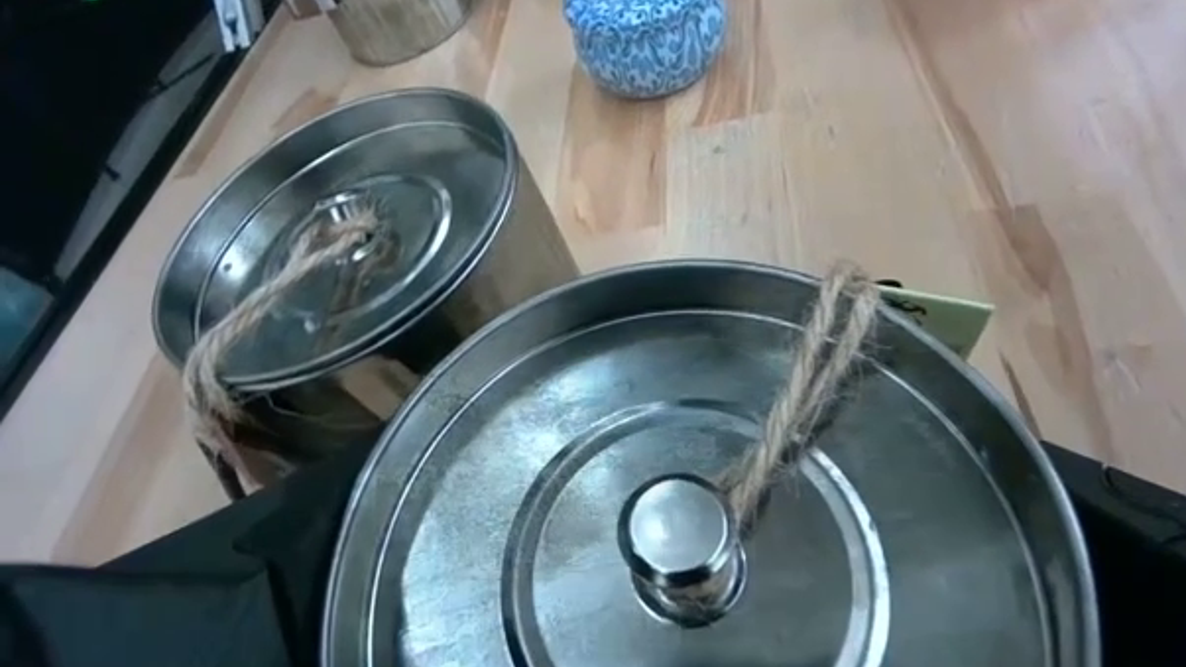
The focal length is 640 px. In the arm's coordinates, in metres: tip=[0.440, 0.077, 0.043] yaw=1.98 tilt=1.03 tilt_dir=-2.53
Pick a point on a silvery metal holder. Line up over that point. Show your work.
Silvery metal holder: pixel (689, 500)
Spot straight below the gripper: (688, 429)
Gap right in the image ≈ 0.006 m
Gap up in the image ≈ -0.023 m
Image right, in the arm's axes = (cos(yaw), sin(yaw)) = (cos(1.98), sin(1.98)) = (-0.398, 0.917)
Image up, in the arm's axes = (-sin(yaw), cos(yaw)) = (-0.917, -0.398)
Move = gap right × image right + gap up × image up = 0.006 × (-0.398, 0.917) + (-0.023) × (-0.917, -0.398) = (0.019, 0.015) m
Goal = tip + move = (0.440, 0.077) + (0.019, 0.015) = (0.459, 0.092) m
Length of the move = √(0.019² + 0.015²) = 0.024 m
Lined up before the move (within 0.02 m)? 0.024 ≥ 0.02, so no
